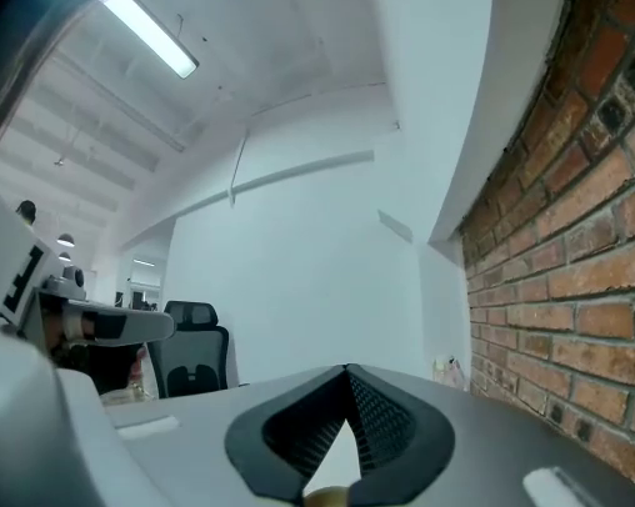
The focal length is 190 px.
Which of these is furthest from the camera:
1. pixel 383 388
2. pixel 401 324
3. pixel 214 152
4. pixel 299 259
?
pixel 214 152

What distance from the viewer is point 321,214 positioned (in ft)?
3.887

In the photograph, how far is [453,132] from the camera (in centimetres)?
30.4

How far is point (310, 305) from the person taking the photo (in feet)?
3.430

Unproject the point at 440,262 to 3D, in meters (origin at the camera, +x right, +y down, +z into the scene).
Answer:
(0.530, 0.032, 0.706)

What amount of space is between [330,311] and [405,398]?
964 millimetres

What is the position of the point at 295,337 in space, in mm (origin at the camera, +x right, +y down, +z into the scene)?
(-136, 481, 1026)

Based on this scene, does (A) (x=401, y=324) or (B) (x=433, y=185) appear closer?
(B) (x=433, y=185)

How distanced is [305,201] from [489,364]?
1278 millimetres

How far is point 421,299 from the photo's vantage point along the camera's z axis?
27.56 inches

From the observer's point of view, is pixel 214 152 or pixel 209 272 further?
pixel 214 152

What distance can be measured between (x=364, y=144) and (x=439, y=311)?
111.8 cm

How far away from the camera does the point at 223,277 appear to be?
1.397 metres

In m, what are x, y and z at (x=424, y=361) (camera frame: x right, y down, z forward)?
(0.428, 0.443, 0.614)

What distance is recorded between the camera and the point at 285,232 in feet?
4.132

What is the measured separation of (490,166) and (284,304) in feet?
3.695

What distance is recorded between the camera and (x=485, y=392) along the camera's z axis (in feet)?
1.180

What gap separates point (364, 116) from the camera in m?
1.253

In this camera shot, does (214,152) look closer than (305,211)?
No

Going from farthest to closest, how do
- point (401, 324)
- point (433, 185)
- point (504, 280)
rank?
point (401, 324)
point (433, 185)
point (504, 280)

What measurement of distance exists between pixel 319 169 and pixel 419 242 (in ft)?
2.909

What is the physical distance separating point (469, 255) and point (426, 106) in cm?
55.7

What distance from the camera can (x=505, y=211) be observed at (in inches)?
13.09
